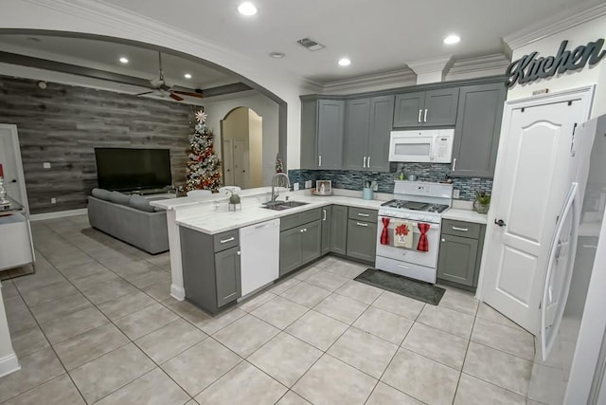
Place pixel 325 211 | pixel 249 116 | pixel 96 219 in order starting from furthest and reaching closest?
1. pixel 249 116
2. pixel 96 219
3. pixel 325 211

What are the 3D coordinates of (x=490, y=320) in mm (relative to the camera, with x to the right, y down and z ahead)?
(1892, 1182, 2797)

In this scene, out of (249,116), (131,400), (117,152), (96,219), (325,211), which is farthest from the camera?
(249,116)

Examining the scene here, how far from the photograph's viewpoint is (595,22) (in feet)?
7.14

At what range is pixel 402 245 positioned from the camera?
140 inches

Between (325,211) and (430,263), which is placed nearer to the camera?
(430,263)

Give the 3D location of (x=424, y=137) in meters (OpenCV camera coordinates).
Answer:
(1.62, -0.87, 3.69)

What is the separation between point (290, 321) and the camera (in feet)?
8.86

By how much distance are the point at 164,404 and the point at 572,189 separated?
8.90 ft

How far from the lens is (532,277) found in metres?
2.60

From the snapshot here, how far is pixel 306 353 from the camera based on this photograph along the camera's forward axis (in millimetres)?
2273

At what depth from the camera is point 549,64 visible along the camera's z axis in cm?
247

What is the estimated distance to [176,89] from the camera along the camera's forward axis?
6703 mm

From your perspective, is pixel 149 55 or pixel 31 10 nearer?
pixel 31 10

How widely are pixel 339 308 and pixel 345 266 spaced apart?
3.78ft

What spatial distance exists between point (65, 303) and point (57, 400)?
148 centimetres

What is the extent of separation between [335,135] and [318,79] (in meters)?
1.00

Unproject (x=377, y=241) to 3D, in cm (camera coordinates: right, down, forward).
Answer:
(103, 54, 386)

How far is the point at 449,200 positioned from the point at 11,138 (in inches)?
307

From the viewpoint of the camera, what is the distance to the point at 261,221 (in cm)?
307

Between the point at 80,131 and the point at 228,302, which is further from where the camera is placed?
the point at 80,131

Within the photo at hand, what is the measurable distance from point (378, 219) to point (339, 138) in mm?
1455

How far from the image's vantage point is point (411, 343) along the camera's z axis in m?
2.41
